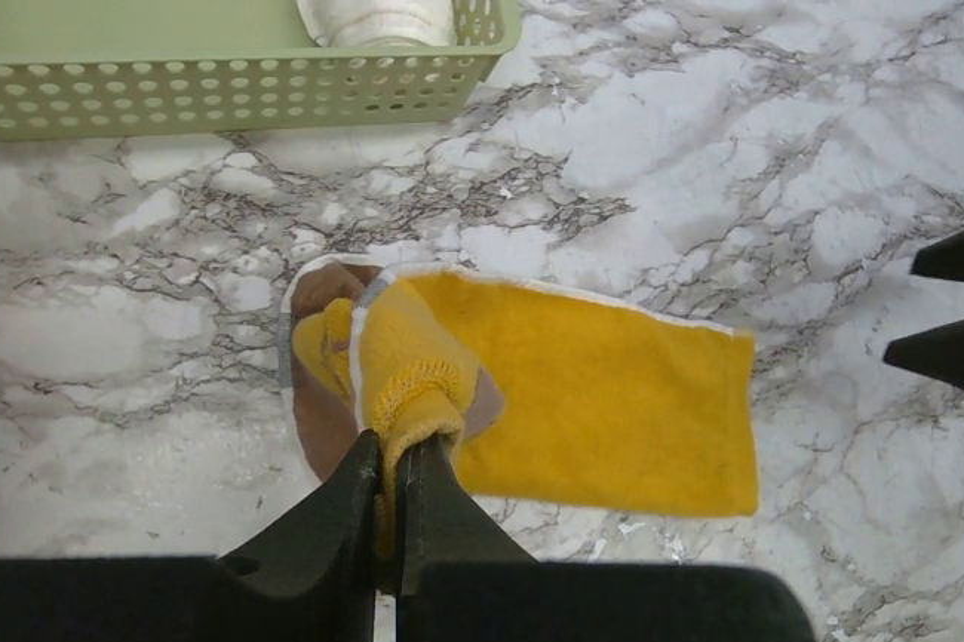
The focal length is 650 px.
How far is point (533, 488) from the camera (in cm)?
37.6
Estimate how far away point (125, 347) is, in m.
0.345
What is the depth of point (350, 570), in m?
0.071
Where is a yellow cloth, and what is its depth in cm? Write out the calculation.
Position in the image: (619, 433)
Edge pixels: (519, 495), (535, 287)
Span in the image = √((535 - 519)² + (495 - 287)²) = 209 px
Real span ≈ 12.5 cm
Depth = focal length · real span / span in the image = 650 · 12.5 / 209 = 38.9 cm
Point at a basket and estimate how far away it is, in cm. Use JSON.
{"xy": [61, 67], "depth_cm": 29.1}
